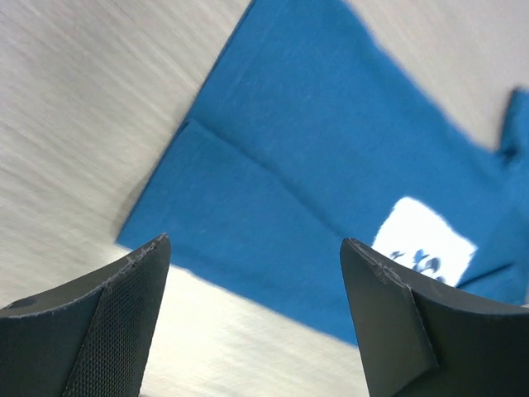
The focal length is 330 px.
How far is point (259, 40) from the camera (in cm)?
29.9
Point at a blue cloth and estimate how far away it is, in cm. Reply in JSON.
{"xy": [307, 146], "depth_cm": 33.9}
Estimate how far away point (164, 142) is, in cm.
28.3
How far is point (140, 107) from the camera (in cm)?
27.1
